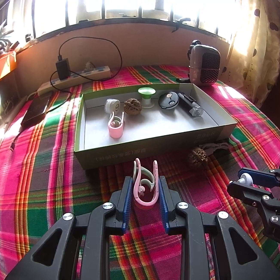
[request] Would the white cap at (111, 106) be farther from the viewpoint than the open box at (155, 142)? True or false?
[reply] true
[request] Would the green spool at (147, 97) be farther from the viewpoint than the small heater at (206, 65)? True or false?
[reply] false
[request] Would the black light at (190, 106) be farther from the viewpoint than the charger at (63, 69)? True or false?
[reply] false
[request] Would point (161, 259) be farther from the viewpoint than the round gadget at (168, 101)? True or false?
[reply] false
[request] Between the white cap at (111, 106) and the round gadget at (168, 101), what's the distance? Round it.
[reply] 4 inches
